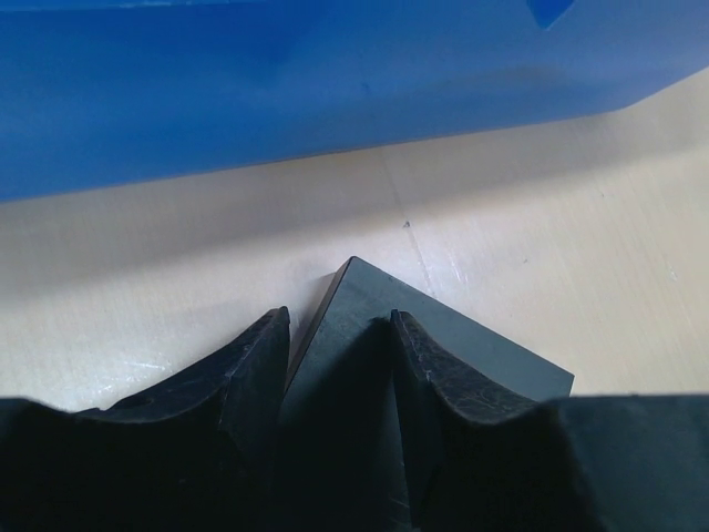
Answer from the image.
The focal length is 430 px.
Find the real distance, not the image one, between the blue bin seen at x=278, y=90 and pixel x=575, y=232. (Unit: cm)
17 cm or so.

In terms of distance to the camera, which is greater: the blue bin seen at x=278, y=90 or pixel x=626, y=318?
Pixel x=626, y=318 is further.

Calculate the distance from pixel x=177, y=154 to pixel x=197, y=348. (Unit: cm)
Just about 7 cm.

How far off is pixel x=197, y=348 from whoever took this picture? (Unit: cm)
Its depth is about 15 cm.

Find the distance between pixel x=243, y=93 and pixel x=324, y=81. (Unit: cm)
Estimated: 2 cm.

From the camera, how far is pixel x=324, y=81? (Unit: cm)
It's roughly 11 cm from the lens.

